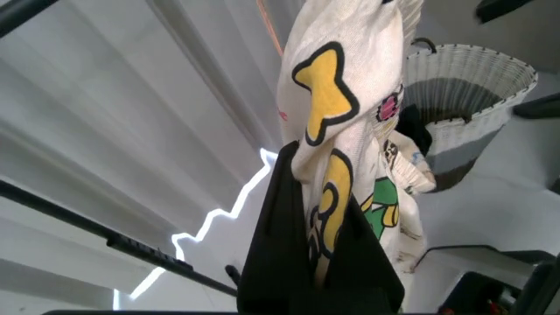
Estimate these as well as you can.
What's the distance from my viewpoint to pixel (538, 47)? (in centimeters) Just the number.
128.2
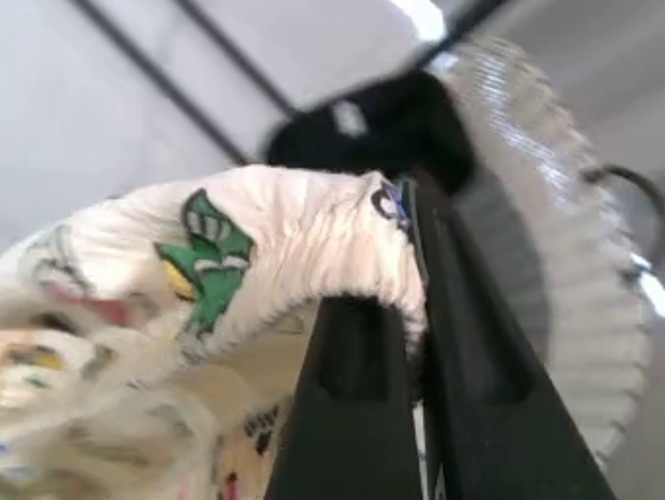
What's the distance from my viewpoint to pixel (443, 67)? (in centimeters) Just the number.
73.3
